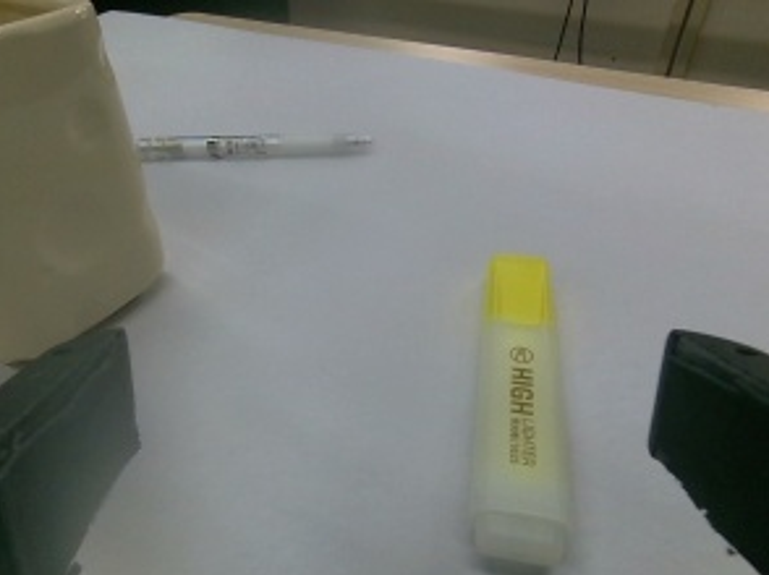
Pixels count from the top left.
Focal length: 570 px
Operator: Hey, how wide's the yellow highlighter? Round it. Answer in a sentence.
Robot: Edge to edge, the yellow highlighter spans 2 cm.
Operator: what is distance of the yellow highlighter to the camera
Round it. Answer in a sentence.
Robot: The yellow highlighter sits 16 cm from the camera.
